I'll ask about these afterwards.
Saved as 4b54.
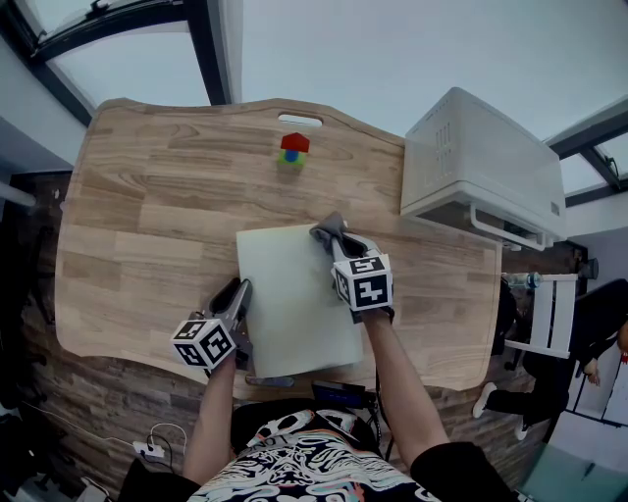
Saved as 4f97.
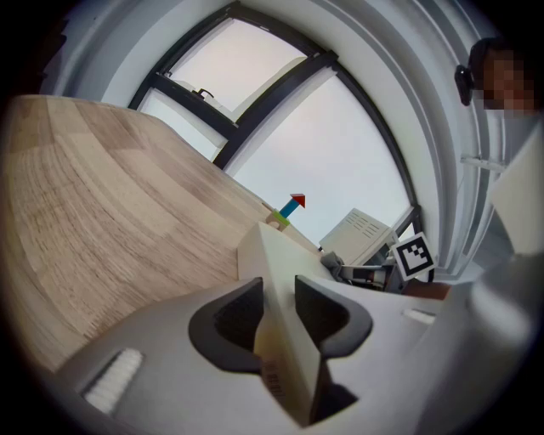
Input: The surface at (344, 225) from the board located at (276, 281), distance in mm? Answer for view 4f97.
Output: around 535 mm
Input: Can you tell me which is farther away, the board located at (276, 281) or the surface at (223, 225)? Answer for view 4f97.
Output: the surface at (223, 225)
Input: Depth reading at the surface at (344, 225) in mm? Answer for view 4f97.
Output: around 547 mm
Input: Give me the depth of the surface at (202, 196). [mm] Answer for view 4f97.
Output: around 230 mm
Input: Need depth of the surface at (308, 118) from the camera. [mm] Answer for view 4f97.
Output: around 700 mm
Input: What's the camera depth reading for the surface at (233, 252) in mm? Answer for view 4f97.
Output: around 180 mm
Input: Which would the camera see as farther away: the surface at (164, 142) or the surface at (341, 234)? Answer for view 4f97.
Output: the surface at (341, 234)
